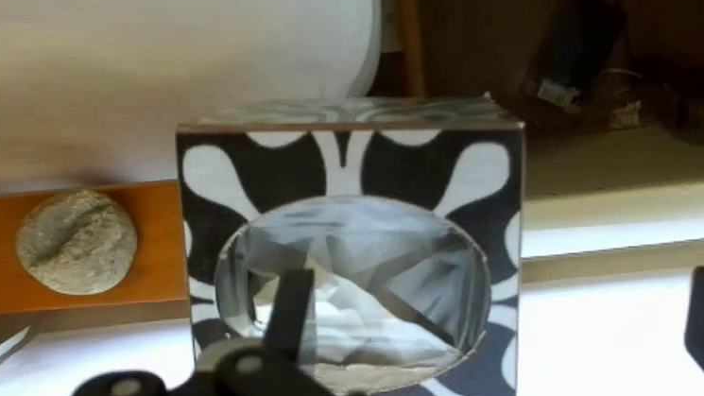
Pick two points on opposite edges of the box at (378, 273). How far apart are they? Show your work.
Physical span ≈ 10.7 cm
Edges: (188, 273), (518, 273)
Apparent span = 518 - 188 = 330 px
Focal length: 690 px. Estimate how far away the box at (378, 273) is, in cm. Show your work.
Depth = focal length * physical span / apparent span = 690 * 10.7 / 330 = 22.4 cm
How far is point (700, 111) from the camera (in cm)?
107.5
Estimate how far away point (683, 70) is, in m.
1.107
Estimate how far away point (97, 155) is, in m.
0.486
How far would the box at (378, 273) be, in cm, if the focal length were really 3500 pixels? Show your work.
Depth = focal length * physical span / apparent span = 3500 * 10.7 / 330 = 113.5 cm
